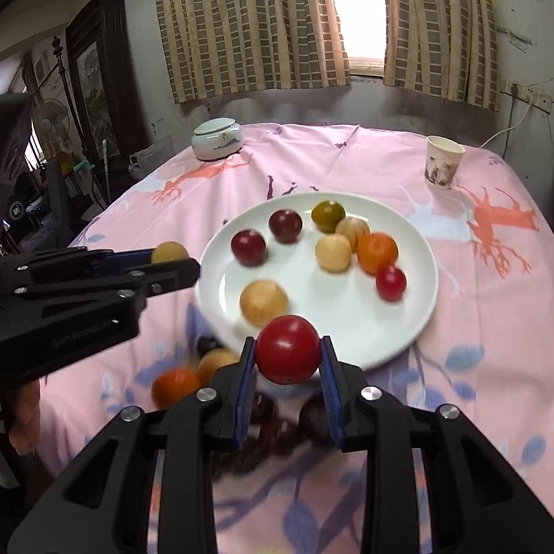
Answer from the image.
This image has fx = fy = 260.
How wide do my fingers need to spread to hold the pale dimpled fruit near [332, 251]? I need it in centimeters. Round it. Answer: The breadth of the pale dimpled fruit near [332, 251] is about 4cm.
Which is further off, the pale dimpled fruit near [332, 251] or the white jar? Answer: Between the pale dimpled fruit near [332, 251] and the white jar, the more distant from the lens is the white jar.
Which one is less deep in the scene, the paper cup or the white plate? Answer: Of the white plate and the paper cup, the one nearer the lens is the white plate.
